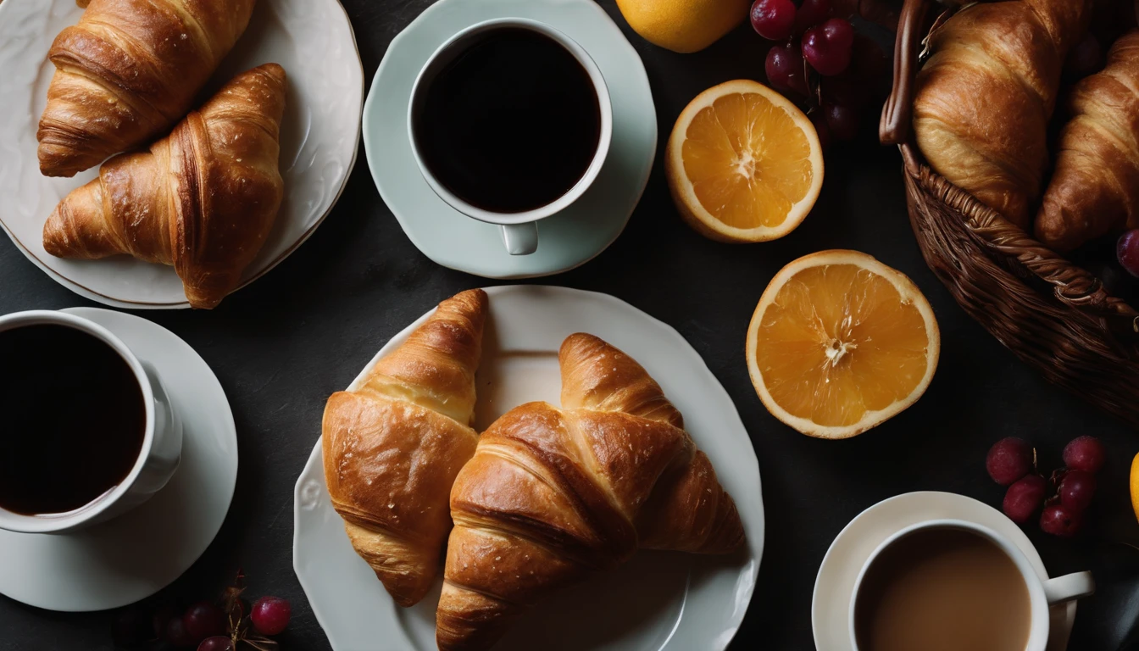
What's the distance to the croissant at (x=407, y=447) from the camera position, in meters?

0.455

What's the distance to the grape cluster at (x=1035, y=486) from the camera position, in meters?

0.491

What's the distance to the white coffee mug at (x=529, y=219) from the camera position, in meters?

0.454

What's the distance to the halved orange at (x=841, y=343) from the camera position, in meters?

0.480

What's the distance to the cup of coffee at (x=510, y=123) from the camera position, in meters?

0.461

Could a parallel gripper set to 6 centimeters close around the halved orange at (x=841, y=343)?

no

